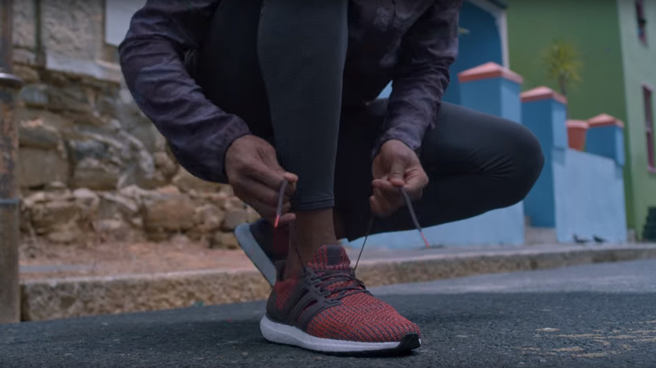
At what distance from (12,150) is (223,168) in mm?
1251

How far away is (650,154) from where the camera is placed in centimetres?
1148

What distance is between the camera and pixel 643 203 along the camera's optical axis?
10.7 meters

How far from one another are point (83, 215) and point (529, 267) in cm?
284

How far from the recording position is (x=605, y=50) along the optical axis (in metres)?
10.2

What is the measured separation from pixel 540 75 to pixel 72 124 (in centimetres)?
842

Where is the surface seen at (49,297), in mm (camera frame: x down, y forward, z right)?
(398, 2314, -976)

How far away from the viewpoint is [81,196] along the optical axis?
3.53 metres

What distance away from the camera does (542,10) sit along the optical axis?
1041 centimetres

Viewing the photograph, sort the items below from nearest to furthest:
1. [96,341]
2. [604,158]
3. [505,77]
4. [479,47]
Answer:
[96,341], [505,77], [479,47], [604,158]

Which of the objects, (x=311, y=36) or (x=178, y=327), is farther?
(x=178, y=327)

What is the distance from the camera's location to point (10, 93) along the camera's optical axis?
218 cm

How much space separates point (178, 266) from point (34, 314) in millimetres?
986

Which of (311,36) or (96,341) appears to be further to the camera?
(96,341)

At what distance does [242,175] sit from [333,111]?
9.4 inches

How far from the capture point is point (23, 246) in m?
3.28

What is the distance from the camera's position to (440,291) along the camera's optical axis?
2773 millimetres

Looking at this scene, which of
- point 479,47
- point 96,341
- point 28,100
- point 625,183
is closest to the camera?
point 96,341

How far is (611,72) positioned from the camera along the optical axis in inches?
403

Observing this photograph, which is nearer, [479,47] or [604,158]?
[479,47]

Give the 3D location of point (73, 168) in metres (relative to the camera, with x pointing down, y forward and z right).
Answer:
(-0.08, 3.54, -1.37)

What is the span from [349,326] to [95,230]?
108 inches

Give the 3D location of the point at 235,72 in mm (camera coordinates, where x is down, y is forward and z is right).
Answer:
(-242, 1434, -201)
